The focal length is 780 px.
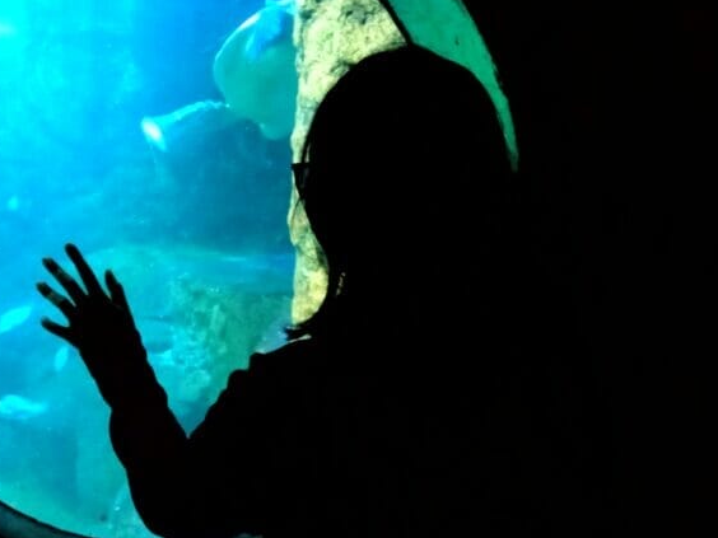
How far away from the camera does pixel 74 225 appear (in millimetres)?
24281

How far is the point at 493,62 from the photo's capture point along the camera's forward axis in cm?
183

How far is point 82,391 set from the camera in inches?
789

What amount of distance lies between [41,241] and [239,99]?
1447 centimetres

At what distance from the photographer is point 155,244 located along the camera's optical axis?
20.1m

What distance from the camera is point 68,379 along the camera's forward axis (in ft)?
67.7

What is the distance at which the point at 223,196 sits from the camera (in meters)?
18.7

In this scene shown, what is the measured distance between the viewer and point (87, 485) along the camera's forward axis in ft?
61.1

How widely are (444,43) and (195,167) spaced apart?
688 inches

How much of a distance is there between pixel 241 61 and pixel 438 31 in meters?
14.0

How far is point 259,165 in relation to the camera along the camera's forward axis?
1852cm

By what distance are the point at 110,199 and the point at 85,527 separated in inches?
336

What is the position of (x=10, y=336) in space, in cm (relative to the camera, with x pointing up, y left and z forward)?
(-188, 977, 2238)

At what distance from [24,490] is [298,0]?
52.0ft

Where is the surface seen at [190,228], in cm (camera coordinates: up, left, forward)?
(100, 410, 1911)

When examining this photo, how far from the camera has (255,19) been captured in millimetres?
15138

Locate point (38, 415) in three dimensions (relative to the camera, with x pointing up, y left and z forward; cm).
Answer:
(-368, 807, 2017)
